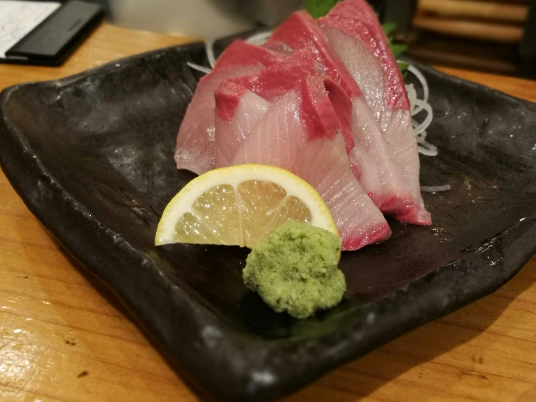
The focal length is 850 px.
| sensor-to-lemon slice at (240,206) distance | 0.260 metres. |
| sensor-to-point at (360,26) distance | 0.318 metres. |
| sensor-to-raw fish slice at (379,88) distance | 0.311 metres. |
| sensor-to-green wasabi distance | 0.235 metres. |
